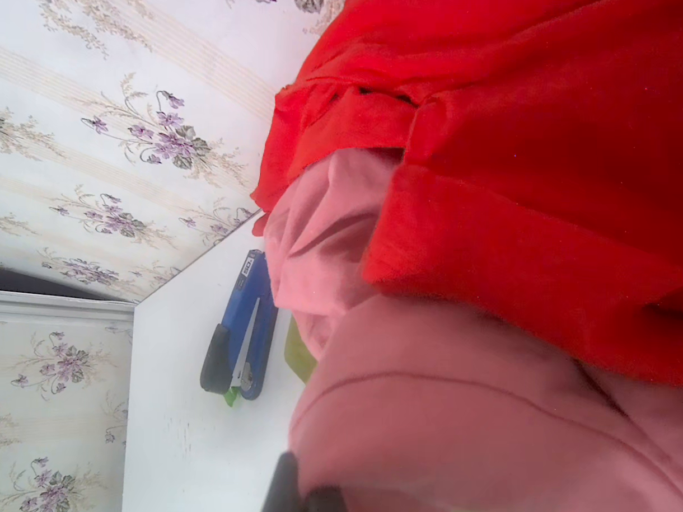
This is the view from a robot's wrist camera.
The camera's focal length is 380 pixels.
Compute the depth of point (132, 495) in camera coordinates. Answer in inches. 24.5 in.
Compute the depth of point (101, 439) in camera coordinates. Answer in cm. 71.1 cm.
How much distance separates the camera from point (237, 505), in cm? 40.2 cm.
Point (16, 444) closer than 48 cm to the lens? Nope.
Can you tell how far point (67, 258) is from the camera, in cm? 63.0 cm.
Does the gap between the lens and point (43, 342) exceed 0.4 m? Yep.
